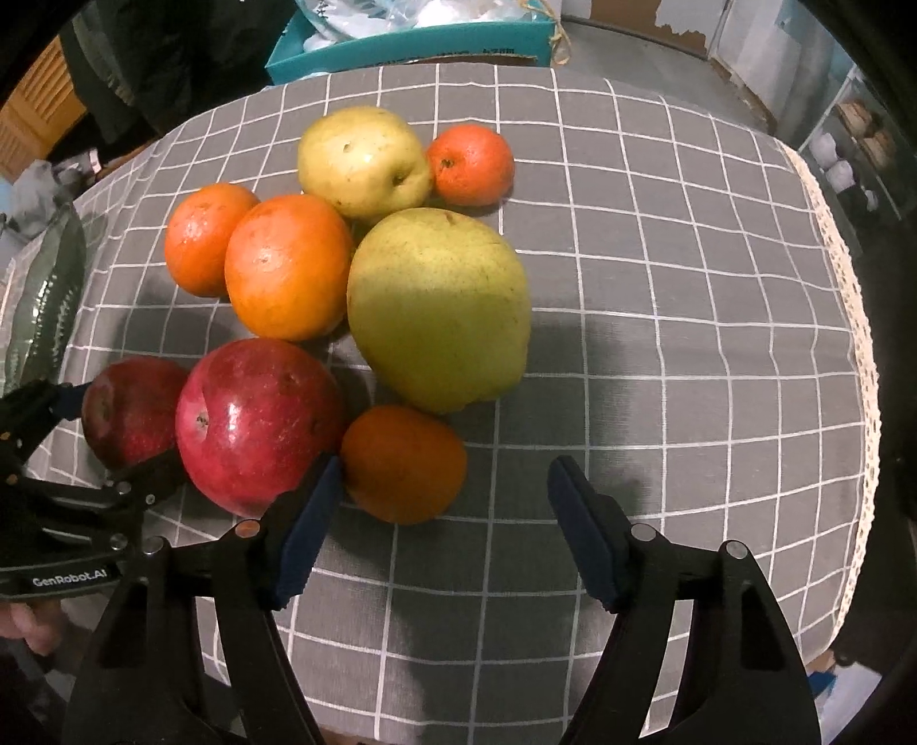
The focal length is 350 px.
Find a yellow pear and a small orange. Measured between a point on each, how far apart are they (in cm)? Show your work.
Yellow pear: pixel (363, 160), depth ≈ 12.3 cm
Small orange: pixel (404, 463), depth ≈ 10.9 cm
Gap across the image ≈ 11.6 cm
Depth gap = 12.3 - 10.9 = 1.4 cm
Straight-line distance = √(gap across the image² + depth gap²) = √(11.6² + 1.4²) = 11.7 cm
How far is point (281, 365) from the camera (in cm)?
10.9
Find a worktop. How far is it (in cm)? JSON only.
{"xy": [659, 287], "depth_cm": 15.6}
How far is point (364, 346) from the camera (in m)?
0.119
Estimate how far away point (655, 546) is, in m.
0.060
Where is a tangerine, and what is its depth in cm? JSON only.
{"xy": [470, 164], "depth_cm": 14.0}
